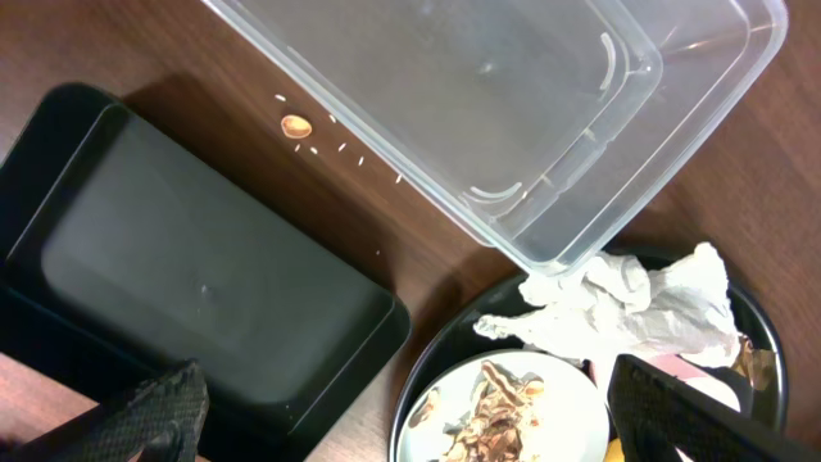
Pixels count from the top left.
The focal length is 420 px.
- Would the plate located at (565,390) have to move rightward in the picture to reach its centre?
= no
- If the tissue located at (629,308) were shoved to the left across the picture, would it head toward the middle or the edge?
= the middle
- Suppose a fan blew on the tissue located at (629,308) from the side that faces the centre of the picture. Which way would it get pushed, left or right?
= right
